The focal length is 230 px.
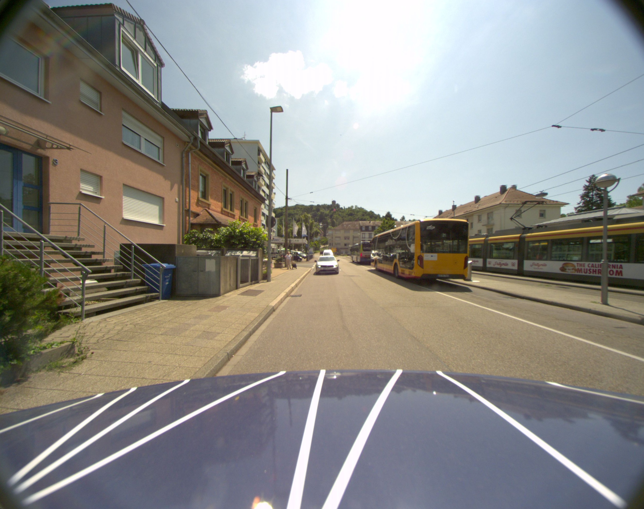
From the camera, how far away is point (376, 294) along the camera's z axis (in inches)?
370

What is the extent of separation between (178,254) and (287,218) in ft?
54.4

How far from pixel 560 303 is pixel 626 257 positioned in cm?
602

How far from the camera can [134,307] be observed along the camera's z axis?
543cm

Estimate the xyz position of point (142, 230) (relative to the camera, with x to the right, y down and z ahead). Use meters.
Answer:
(-7.42, -1.11, 9.28)

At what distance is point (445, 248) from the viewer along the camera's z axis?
13006mm

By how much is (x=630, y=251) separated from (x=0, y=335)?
711 inches

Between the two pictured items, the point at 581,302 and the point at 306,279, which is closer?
the point at 581,302

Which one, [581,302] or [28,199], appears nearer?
[28,199]

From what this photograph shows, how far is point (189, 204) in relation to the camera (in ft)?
39.9

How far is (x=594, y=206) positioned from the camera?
78.0 m

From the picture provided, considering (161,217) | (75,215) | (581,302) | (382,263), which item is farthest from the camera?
(382,263)

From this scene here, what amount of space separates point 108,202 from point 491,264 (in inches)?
917

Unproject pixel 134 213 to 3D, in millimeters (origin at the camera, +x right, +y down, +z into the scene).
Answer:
(-7516, -1714, 8997)

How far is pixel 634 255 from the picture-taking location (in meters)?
9.67

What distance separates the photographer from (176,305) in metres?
6.57

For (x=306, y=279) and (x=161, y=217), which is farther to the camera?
(x=306, y=279)

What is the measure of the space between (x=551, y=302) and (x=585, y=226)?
783 cm

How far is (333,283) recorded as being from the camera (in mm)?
12804

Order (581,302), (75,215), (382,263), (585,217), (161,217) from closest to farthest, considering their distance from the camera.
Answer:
(75,215)
(581,302)
(161,217)
(382,263)
(585,217)

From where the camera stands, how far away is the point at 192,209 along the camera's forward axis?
41.3 ft

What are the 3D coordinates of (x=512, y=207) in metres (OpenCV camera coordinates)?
(32.51, -8.52, 38.91)

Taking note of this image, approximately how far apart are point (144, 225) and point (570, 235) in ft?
68.7
